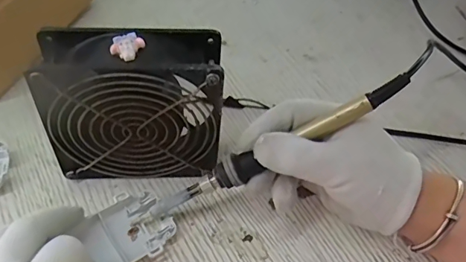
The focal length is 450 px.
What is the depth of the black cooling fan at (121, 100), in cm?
31.8
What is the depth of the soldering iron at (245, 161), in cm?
31.4
